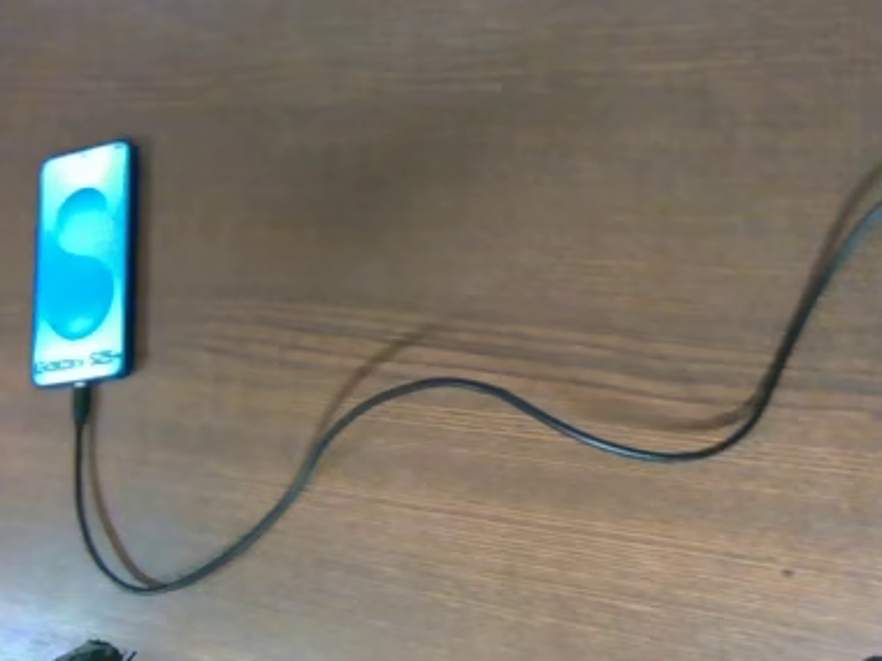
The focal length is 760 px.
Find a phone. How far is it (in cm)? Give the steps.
Position in the image: (87, 191)
Endpoints: (80, 380), (89, 148)
Size in pixels = √((89 − 80)² + (380 − 148)²) = 232 px
Physical size ≈ 15.5 cm
Distance = focal length × physical size ÷ size in pixels = 760 × 15.5 ÷ 232 = 50.8 cm
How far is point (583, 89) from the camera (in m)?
0.414
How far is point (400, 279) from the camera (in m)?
0.427
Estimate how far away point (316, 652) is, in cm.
40.8
